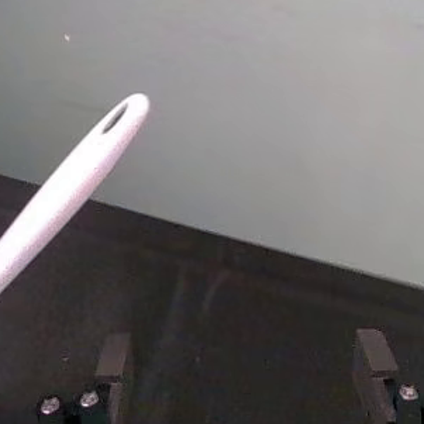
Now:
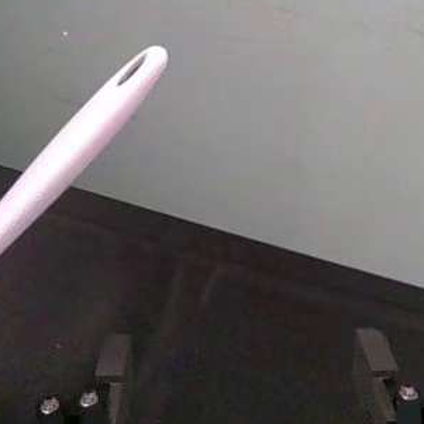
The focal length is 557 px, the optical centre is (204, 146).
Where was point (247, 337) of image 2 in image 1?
[249, 343]
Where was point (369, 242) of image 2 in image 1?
[375, 235]
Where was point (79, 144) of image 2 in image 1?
[69, 187]
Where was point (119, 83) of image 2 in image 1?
[104, 131]
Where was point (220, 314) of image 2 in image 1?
[222, 322]
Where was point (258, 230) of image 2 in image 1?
[264, 226]
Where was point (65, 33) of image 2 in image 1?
[67, 37]
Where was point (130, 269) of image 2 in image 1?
[134, 279]
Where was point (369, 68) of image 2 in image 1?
[370, 63]
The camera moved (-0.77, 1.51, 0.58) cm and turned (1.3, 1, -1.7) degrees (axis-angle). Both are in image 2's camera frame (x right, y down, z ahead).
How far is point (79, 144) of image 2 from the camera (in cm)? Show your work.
Match in image 1: (69, 187)
Lens distortion: small
Without the rotation = (69, 187) rotated by (-1.3, -1, 1.7) degrees = (57, 196)
Parallax in y = 196 - 144 = 52 px
Pixels from centre = 196 - 146 = 50 px
Depth = (focal length × move down - pixels from centre × move ahead) / parallax = (557 × 1.51 - 50 × 0.58) / 52 = (841.07 - 29) / 52 = 812.07 / 52 = 15.6 cm
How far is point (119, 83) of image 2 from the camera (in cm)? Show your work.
Match in image 1: (104, 131)
Lens distortion: small
Without the rotation = (104, 131) rotated by (-1.3, -1, 1.7) degrees = (94, 140)
Parallax in y = 140 - 83 = 57 px
Pixels from centre = 140 - 146 = -6 px
Depth = (focal length × move down - pixels from centre × move ahead) / parallax = (557 × 1.51 - (-6) × 0.58) / 57 = (841.07 - (-3.48)) / 57 = 844.55 / 57 = 14.8 cm
